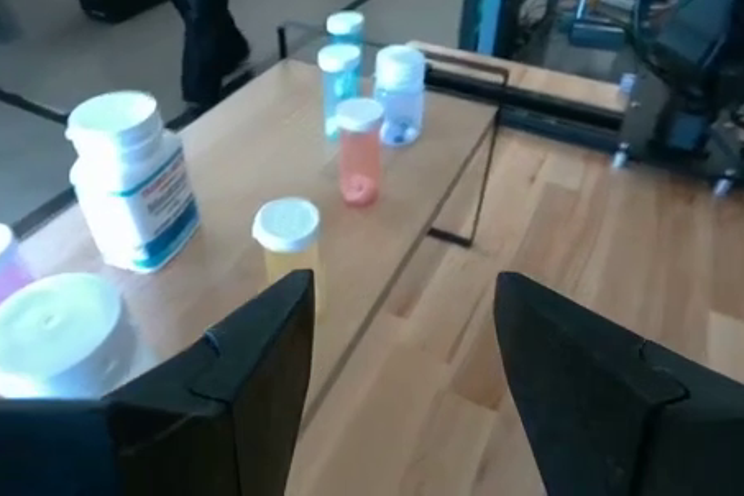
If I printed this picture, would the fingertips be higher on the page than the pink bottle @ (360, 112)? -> No.
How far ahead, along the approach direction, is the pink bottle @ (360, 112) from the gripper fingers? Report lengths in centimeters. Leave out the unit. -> 19.4
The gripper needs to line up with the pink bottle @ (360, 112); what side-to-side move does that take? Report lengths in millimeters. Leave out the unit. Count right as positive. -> -14
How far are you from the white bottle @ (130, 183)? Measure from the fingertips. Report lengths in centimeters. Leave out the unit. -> 18.2
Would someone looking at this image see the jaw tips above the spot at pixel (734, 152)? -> No.
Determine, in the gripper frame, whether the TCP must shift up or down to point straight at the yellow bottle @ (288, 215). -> down
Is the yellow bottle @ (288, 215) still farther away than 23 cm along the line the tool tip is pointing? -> No.
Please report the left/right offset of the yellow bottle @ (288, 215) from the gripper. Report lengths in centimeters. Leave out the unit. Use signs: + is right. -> -4.4
